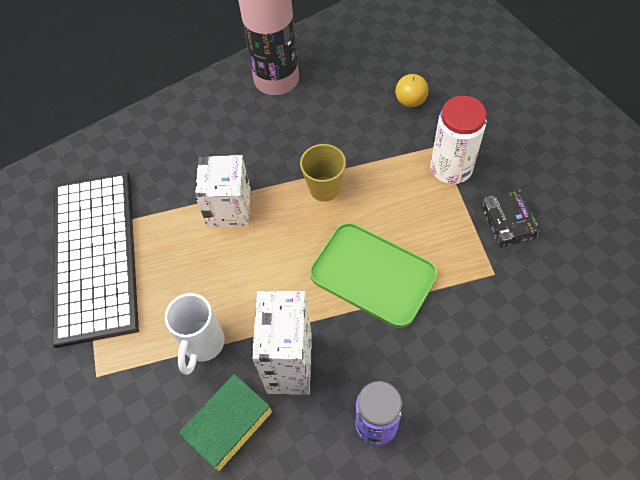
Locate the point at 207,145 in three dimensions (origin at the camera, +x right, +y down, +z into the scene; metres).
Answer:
(-0.205, -0.172, 1.192)

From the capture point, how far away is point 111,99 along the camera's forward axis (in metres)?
2.33

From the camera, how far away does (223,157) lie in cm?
105.5

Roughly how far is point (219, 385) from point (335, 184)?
1.206ft

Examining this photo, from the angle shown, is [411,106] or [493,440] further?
[411,106]

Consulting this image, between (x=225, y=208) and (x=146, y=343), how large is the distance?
245 millimetres

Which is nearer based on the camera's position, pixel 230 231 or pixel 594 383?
pixel 594 383

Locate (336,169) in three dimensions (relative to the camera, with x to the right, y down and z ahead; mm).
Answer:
(28, -120, 1112)

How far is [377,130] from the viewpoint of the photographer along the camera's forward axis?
1192 mm

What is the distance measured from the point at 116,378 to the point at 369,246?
1.462ft

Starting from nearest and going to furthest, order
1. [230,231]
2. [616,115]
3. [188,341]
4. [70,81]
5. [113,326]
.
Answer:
1. [188,341]
2. [113,326]
3. [230,231]
4. [616,115]
5. [70,81]

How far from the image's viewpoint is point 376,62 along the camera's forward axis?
1.27 meters

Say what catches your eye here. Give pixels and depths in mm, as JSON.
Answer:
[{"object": "jar", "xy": [458, 139], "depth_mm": 1013}, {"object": "box", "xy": [282, 342], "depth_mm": 830}]

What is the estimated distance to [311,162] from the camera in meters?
1.10

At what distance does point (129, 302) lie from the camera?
1.03 meters

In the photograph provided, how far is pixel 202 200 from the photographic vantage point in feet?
3.38

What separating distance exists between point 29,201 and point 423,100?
72.5 cm

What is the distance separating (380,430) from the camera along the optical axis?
837mm
